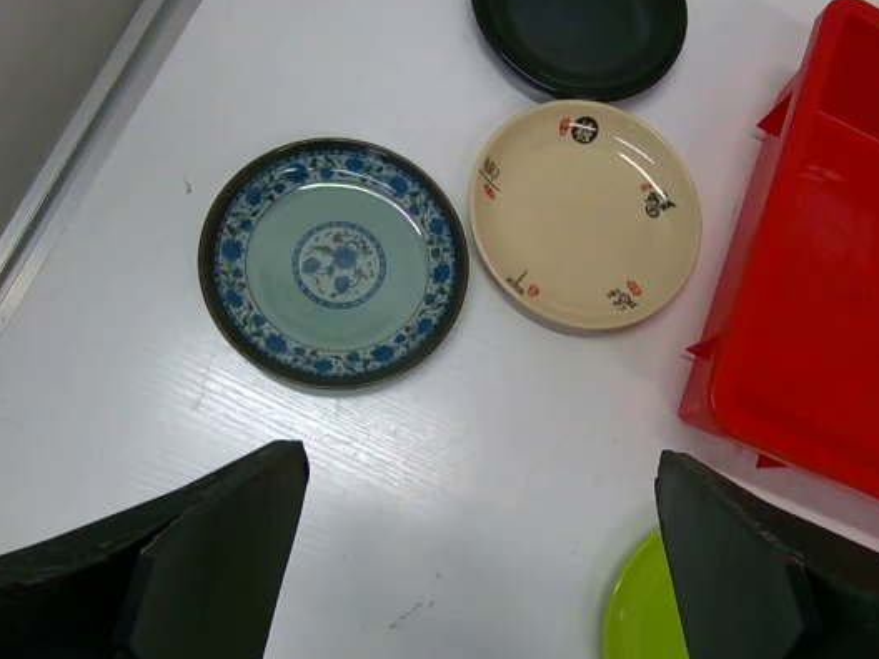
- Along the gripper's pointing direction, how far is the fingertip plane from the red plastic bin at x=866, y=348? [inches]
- 8.7 inches
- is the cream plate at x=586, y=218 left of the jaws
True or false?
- False
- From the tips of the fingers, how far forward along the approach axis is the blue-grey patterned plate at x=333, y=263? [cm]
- 21.7 centimeters
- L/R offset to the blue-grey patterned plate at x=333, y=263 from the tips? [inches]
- 3.7 inches left
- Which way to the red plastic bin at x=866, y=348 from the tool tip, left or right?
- Right
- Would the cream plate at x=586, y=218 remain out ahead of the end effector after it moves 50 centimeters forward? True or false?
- False
